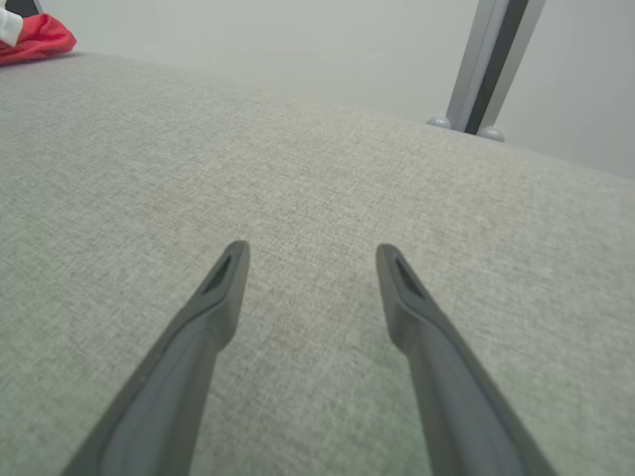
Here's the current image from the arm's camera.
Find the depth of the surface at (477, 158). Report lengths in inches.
Close to 7.8 inches.

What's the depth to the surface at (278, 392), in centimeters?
Looks like 9.3 centimeters.

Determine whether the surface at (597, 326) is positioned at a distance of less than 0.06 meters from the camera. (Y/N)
N

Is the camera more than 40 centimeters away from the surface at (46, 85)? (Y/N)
N

